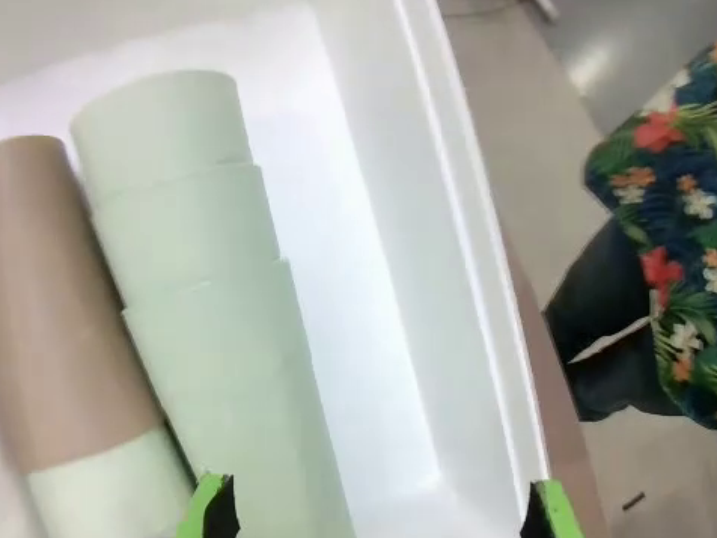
(1) Give the depth of the spot at pixel x=702, y=489 relative to the camera. (Unit: m)
Solution: About 1.37 metres.
(2) Of the spot at pixel x=570, y=216 and the spot at pixel x=689, y=222, which lies nearer to the camera?
Solution: The spot at pixel x=689, y=222.
(3) How much distance lies between the spot at pixel x=570, y=216 and the spot at pixel x=702, y=489, point to point (m)?
Solution: About 0.99 metres.
(4) Quick one: depth of the spot at pixel x=702, y=439 (m)?
Solution: About 1.43 metres.
(5) The spot at pixel x=514, y=65 is less than 0.92 metres from camera, true?
Solution: No.
(6) Check if the spot at pixel x=547, y=130 is closer to camera than the spot at pixel x=660, y=190.
Solution: No.
(7) Next, the distance between the spot at pixel x=660, y=190 and the spot at pixel x=547, y=130. (Unit: m)
Solution: About 1.39 metres.
